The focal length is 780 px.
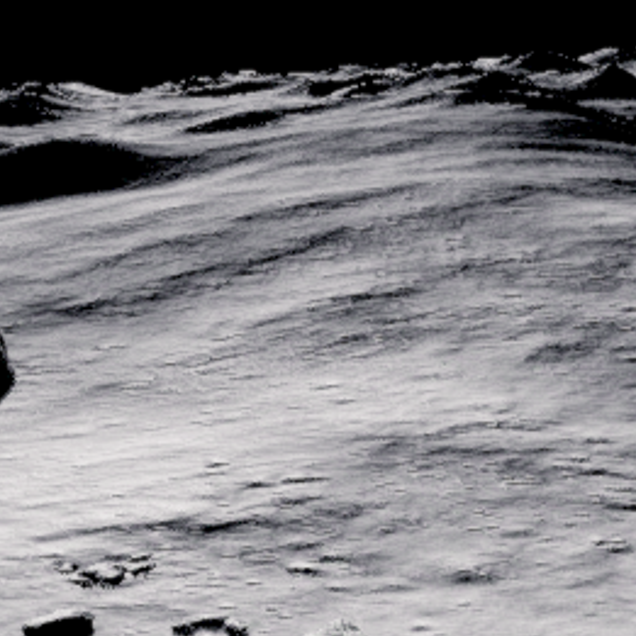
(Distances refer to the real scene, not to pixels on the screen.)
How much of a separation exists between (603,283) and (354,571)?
1459 inches

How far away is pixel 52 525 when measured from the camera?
21746 millimetres

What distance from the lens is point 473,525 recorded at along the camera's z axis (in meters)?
20.8

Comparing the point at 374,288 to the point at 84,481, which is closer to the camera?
the point at 84,481

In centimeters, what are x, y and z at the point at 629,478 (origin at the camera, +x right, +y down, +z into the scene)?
(1004, 522, 2399)

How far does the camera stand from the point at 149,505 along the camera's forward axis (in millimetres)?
23183

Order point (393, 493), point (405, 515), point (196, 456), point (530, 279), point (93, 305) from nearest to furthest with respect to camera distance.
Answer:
point (405, 515) < point (393, 493) < point (196, 456) < point (530, 279) < point (93, 305)

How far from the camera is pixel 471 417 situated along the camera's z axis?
30.0 metres

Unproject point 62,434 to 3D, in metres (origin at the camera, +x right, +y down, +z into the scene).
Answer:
(-10.80, 5.16, 33.51)

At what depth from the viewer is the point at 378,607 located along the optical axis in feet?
54.3

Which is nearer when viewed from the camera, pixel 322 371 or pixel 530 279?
pixel 322 371

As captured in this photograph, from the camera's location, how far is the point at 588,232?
63.6m

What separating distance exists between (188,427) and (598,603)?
1951 centimetres

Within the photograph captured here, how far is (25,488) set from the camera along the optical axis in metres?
25.5

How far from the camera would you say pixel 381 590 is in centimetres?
1736

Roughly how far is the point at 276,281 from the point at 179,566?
1776 inches

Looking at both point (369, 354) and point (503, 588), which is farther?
point (369, 354)

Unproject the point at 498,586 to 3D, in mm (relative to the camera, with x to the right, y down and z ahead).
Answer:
(4277, 6375, 17528)

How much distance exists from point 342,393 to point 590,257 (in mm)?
29439

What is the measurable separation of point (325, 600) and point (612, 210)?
65651 millimetres

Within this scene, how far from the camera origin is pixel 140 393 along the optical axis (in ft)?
135

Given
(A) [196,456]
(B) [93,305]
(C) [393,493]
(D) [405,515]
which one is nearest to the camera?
(D) [405,515]

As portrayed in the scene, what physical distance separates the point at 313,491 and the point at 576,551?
26.6 feet
